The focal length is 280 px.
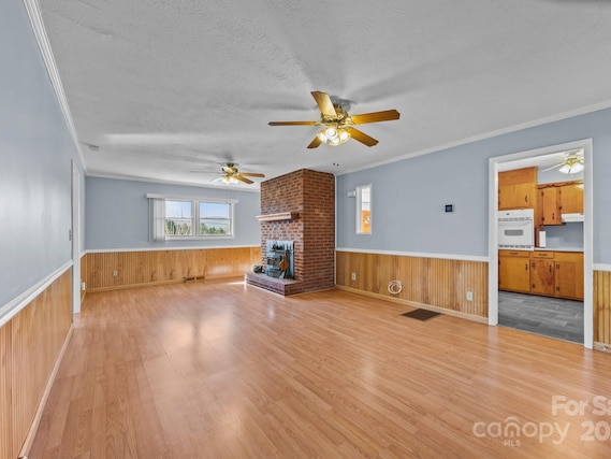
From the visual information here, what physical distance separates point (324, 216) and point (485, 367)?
406 cm

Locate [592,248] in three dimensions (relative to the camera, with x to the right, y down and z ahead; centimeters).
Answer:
(307, 21, 278)

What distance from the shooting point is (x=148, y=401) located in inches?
82.8

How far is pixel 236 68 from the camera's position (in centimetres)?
222

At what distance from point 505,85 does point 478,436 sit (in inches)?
110

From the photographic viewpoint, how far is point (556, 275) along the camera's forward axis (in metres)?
4.88

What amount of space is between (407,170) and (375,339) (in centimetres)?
292

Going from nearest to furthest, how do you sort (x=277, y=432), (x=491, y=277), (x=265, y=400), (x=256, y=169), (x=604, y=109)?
(x=277, y=432) < (x=265, y=400) < (x=604, y=109) < (x=491, y=277) < (x=256, y=169)

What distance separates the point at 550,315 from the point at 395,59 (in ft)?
14.2

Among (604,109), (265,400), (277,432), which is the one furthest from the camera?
(604,109)

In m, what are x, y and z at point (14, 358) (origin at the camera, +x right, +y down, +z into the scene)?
(-1.57, 0.70, 1.58)

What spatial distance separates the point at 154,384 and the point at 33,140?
1.98 metres

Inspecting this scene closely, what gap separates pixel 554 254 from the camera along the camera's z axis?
4.93m

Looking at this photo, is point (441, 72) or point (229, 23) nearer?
point (229, 23)

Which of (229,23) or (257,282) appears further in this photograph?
(257,282)

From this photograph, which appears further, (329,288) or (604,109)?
(329,288)

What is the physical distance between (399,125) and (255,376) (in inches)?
124

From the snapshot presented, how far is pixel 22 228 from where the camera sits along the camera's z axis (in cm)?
166

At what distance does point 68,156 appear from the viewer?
11.3ft

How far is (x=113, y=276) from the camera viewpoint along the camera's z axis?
6293mm

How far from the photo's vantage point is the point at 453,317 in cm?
393

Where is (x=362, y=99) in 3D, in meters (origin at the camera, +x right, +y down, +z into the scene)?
(0.56, -1.27, 2.65)

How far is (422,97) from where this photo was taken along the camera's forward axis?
263 centimetres
